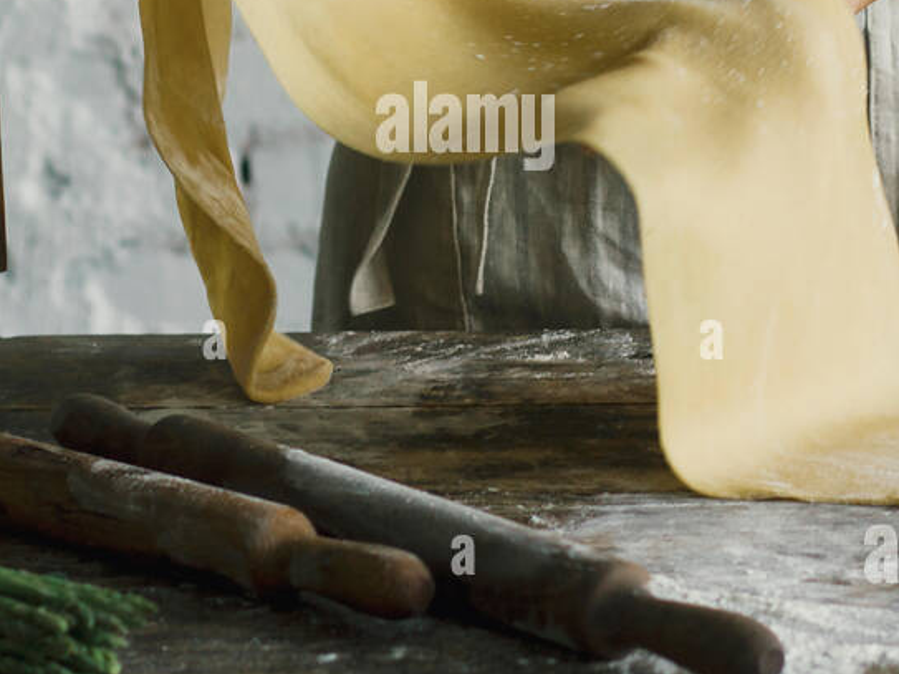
### How far into the scene is the second rolling pin at (441,537), counting from the camera? Answer in a sentence.
I'd say 1.43 m.

### Q: distance between the second rolling pin at (441,537) and the stretched pasta dough at (643,93)? Answer in a sentence.
I'd say 0.26 m.

### What is the depth value of the stretched pasta dough at (643,93)? Tell me briefly.
Estimated at 1.57 m.

### camera distance: the spot at pixel (785,274) less than the spot at pixel (482,269)?
yes

### Which would the camera see as farther away: the spot at pixel (379,668) or the spot at pixel (835,360)? Answer in a sentence.
It would be the spot at pixel (835,360).

